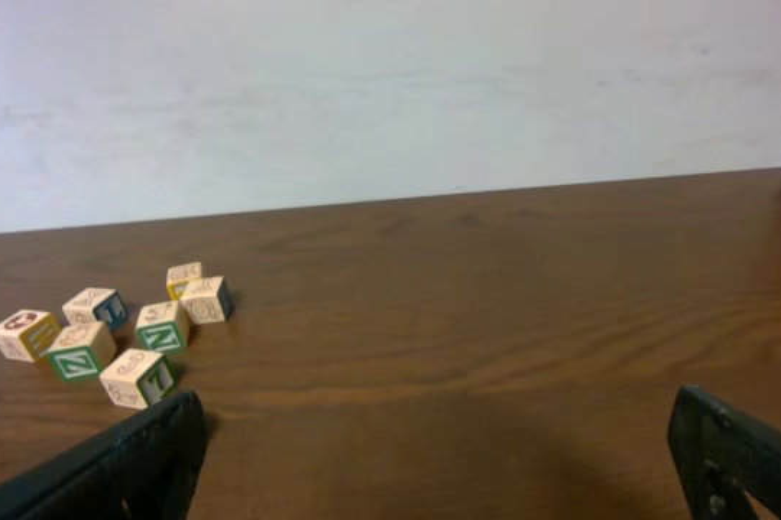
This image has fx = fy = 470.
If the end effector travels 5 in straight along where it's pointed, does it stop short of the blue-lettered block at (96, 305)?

yes

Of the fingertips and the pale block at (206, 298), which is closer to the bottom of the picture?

the fingertips

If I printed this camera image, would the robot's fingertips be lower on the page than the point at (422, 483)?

no

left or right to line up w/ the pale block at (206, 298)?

left

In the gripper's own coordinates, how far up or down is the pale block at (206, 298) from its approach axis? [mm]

down: 122 mm

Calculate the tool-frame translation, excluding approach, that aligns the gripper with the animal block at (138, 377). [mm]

left: 195 mm, then down: 131 mm

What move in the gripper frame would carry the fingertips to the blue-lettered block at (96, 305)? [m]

left: 0.279 m, then down: 0.126 m, then forward: 0.263 m

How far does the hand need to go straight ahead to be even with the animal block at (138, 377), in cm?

about 17.7 cm

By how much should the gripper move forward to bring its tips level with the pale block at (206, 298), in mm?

about 269 mm

